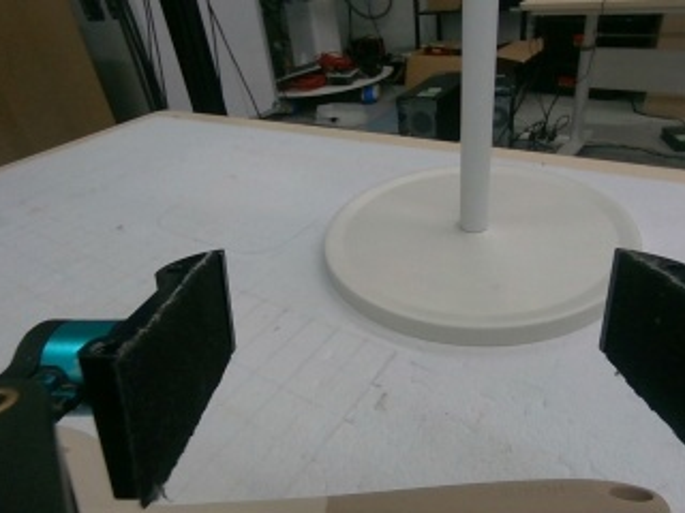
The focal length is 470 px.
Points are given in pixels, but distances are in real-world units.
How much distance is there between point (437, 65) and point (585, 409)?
274.4cm

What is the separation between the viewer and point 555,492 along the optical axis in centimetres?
15.5

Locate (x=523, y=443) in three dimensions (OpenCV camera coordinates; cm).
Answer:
(7.6, 7.8, 19.0)

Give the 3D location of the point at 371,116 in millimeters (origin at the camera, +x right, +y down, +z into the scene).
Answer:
(181, -864, 2858)

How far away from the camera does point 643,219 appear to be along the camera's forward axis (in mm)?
315

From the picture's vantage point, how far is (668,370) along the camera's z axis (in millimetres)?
75

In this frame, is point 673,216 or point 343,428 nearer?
point 343,428

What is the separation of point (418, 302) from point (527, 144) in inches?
80.08

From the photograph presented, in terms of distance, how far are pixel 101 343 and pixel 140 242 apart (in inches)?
13.82

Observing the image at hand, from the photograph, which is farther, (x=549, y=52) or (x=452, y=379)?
(x=549, y=52)

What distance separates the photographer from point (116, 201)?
18.52 inches

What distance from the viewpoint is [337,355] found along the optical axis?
0.817 ft

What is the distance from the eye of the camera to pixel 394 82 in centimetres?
344.0

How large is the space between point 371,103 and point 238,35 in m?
0.954

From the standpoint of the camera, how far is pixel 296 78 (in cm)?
310.2

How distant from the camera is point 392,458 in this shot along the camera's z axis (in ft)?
0.637

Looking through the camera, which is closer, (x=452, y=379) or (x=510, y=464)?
(x=510, y=464)
